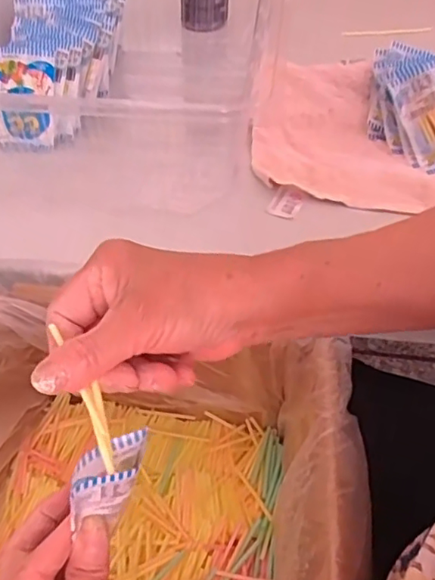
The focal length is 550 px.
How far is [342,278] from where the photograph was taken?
288 millimetres

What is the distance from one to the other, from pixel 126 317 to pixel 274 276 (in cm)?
7.6

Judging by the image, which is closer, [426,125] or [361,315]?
[361,315]

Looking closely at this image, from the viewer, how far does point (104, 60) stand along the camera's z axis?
0.660m

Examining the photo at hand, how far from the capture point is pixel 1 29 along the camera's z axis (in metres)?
0.628

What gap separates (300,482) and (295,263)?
0.538 ft

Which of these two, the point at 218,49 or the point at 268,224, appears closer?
the point at 268,224

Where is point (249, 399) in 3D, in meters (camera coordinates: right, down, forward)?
(0.028, 0.098, 0.487)

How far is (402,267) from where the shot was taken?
0.966ft

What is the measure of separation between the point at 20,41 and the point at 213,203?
0.301m

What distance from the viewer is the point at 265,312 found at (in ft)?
0.917

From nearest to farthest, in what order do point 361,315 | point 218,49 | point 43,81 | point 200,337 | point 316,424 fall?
point 200,337
point 361,315
point 316,424
point 43,81
point 218,49

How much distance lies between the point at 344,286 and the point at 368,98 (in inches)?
16.43

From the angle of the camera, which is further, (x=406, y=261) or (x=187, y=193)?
(x=187, y=193)

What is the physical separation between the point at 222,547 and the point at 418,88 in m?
0.470

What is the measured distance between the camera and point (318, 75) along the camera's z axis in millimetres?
622

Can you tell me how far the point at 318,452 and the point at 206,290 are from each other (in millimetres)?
159

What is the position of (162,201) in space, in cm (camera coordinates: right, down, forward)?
(-5.5, -8.7, 54.3)

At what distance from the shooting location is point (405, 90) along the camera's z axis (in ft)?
1.881

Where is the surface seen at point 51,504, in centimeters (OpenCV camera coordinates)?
(-9.5, 12.3, 30.2)

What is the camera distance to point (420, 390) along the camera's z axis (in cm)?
54.8

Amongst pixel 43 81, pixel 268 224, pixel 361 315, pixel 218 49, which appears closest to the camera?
pixel 361 315

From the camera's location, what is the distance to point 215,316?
0.272 metres
